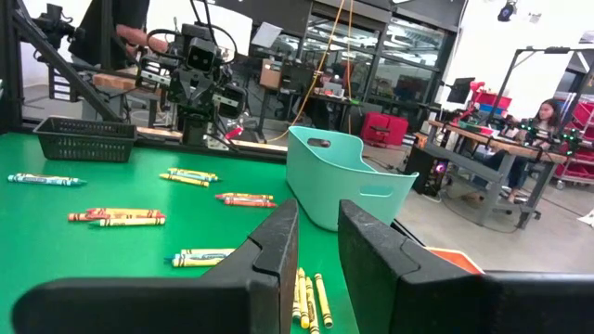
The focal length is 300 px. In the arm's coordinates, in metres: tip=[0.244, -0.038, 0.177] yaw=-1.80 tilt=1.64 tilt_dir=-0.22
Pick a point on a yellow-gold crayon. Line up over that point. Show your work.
Yellow-gold crayon: at (308, 282)
Going straight down, the gripper lands: below the image
Error right in the image ≈ 0.049 m
Error up in the image ≈ 0.208 m
Image right, in the arm's axes = (cos(yaw), sin(yaw)) = (cos(-1.80), sin(-1.80)) = (-0.227, -0.974)
Image up, in the arm's axes = (-sin(yaw), cos(yaw)) = (0.974, -0.227)
Move = error right · image right + error up · image up = 0.049 · (-0.227, -0.974) + 0.208 · (0.974, -0.227) = (0.191, -0.095) m
New position = tip + move = (0.244, -0.038) + (0.191, -0.095) = (0.435, -0.133) m
Length of the move = √(0.191² + (-0.095)²) = 0.213 m
Lined up already (within 0.02 m)? 0.213 ≥ 0.02, so no
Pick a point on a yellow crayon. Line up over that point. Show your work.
Yellow crayon: at (325, 306)
Going straight down, the gripper lands: below the image
Error right in the image ≈ 0.066 m
Error up in the image ≈ 0.170 m
Image right, in the arm's axes = (cos(yaw), sin(yaw)) = (cos(-1.80), sin(-1.80)) = (-0.227, -0.974)
Image up, in the arm's axes = (-sin(yaw), cos(yaw)) = (0.974, -0.227)
Move = error right · image right + error up · image up = 0.066 · (-0.227, -0.974) + 0.170 · (0.974, -0.227) = (0.151, -0.103) m
New position = tip + move = (0.244, -0.038) + (0.151, -0.103) = (0.395, -0.141) m
Length of the move = √(0.151² + (-0.103)²) = 0.183 m
Lined up already (within 0.02 m)? 0.183 ≥ 0.02, so no
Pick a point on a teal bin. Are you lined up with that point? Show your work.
Teal bin: at (330, 176)
Going straight down, the gripper lands: below the image
Error right in the image ≈ 0.068 m
Error up in the image ≈ 0.338 m
Image right, in the arm's axes = (cos(yaw), sin(yaw)) = (cos(-1.80), sin(-1.80)) = (-0.227, -0.974)
Image up, in the arm's axes = (-sin(yaw), cos(yaw)) = (0.974, -0.227)
Move = error right · image right + error up · image up = 0.068 · (-0.227, -0.974) + 0.338 · (0.974, -0.227) = (0.314, -0.143) m
New position = tip + move = (0.244, -0.038) + (0.314, -0.143) = (0.558, -0.181) m
Length of the move = √(0.314² + (-0.143)²) = 0.345 m
Lined up (within 0.02 m)? 0.345 ≥ 0.02, so no
